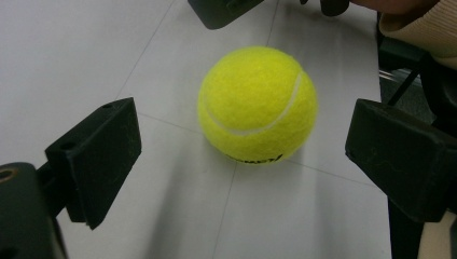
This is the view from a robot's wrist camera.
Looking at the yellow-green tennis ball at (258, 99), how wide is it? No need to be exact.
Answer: 6 cm
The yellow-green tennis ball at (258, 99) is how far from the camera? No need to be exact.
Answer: 11 cm
